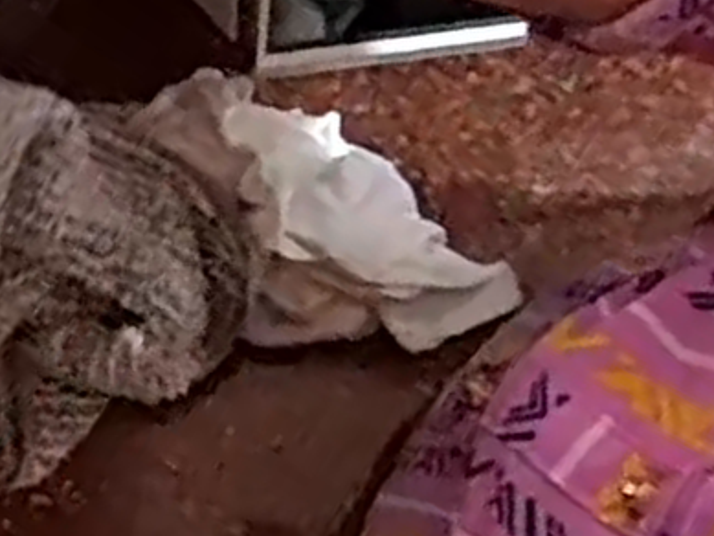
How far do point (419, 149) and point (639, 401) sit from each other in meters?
0.25

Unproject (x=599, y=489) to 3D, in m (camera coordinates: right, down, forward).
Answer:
(0.058, 0.054, 0.340)

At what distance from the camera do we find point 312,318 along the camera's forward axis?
538mm

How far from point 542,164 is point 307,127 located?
0.11 meters

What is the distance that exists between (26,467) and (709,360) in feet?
0.98

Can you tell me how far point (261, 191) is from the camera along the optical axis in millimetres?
509

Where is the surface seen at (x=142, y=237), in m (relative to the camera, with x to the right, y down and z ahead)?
(-0.080, -0.011, 0.501)

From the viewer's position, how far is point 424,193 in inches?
23.24

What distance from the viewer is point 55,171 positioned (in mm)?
484

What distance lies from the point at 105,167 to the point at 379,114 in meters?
0.14

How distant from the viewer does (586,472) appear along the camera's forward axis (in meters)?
0.34

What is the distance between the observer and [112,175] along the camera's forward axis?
510 millimetres

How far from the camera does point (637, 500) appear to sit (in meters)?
0.33

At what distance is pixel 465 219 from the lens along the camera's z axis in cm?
59.1

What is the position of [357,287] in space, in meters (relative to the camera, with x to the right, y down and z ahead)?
(-0.001, 0.007, 0.525)

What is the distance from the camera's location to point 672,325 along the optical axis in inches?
13.91

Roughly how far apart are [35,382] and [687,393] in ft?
0.94

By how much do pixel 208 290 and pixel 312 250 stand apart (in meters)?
0.04
